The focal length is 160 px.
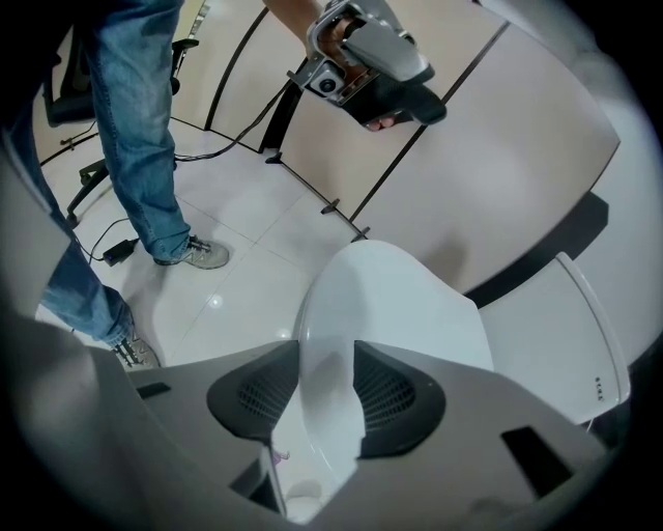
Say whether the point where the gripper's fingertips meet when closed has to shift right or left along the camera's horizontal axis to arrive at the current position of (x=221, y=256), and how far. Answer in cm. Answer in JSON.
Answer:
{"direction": "left", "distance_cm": 36.8}

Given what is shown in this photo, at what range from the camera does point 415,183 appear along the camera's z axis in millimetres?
747

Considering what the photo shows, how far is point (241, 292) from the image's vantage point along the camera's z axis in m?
0.497

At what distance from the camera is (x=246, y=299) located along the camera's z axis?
49.2cm

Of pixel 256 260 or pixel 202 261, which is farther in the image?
pixel 256 260

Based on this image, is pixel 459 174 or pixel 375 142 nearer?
pixel 459 174

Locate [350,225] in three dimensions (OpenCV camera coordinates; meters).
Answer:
(0.175, -0.273, 1.106)

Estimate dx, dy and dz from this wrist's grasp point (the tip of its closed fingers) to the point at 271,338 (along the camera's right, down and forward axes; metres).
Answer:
(-0.168, 0.189, 0.356)

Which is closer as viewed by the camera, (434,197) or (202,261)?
(202,261)

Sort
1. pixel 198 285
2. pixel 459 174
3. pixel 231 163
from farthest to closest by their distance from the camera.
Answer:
pixel 231 163, pixel 459 174, pixel 198 285

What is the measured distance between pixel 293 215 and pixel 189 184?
2.014ft

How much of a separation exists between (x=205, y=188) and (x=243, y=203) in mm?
237

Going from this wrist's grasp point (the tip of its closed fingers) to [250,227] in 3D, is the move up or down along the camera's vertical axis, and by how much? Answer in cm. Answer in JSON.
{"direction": "up", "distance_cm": 21.8}

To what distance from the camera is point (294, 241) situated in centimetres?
76.7

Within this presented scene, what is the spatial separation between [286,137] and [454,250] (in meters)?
1.453

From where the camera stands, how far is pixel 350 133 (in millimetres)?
806

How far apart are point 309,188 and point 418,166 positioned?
78.1 cm

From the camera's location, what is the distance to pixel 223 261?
504 millimetres

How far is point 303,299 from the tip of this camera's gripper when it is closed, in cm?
51.5

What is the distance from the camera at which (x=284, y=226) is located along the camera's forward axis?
0.788m

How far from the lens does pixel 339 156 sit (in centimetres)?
91.9

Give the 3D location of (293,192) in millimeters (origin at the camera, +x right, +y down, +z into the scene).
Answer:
(-227, -494, 1024)

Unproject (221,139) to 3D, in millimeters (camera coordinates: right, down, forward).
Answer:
(-951, -1121, 1033)

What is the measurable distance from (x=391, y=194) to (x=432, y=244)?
0.387m

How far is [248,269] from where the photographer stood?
0.558m

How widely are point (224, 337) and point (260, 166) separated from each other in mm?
1172

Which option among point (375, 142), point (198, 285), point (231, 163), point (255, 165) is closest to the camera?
point (198, 285)
